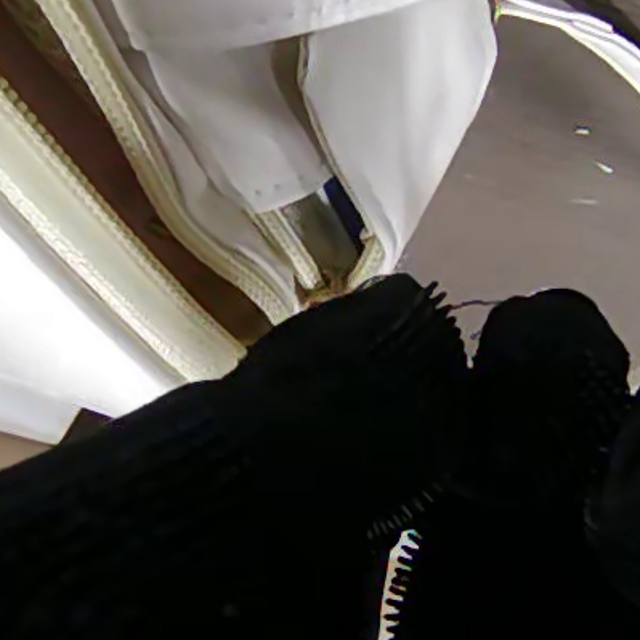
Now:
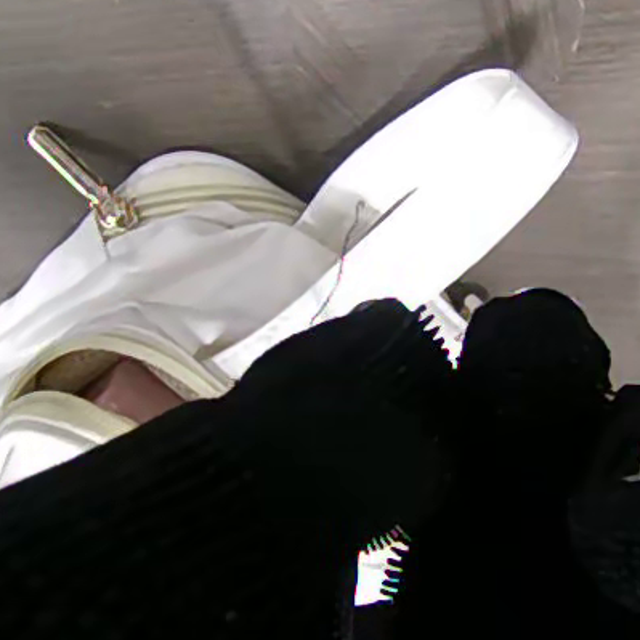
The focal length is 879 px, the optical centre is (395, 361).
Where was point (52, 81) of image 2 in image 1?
out of view
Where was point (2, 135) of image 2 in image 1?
out of view
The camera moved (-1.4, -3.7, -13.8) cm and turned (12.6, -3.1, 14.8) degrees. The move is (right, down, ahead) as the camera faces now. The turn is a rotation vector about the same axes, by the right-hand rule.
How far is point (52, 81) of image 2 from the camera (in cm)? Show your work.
Same point in image 1: out of view, so can't triangulate
Depth: about 25.8 cm
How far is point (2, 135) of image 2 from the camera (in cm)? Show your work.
Same point in image 1: out of view, so can't triangulate
Depth: about 28.8 cm
